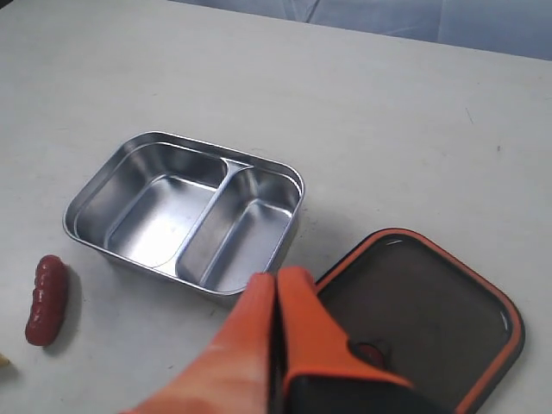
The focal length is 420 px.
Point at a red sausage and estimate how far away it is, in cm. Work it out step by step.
Pixel: (47, 298)
Opposite edges: (40, 346), (57, 257)
Span in pixels = √((57 − 40)² + (346 − 257)²) = 91 px
True span ≈ 8.8 cm
Distance from the camera = focal length × true span / span in pixels = 420 × 8.8 / 91 = 40.6 cm
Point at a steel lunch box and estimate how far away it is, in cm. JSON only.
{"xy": [185, 211], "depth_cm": 47.2}
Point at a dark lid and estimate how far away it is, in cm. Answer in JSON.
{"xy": [423, 315], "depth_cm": 36.8}
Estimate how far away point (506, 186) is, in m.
0.44
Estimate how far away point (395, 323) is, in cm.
36.6
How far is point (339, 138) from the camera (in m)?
0.52
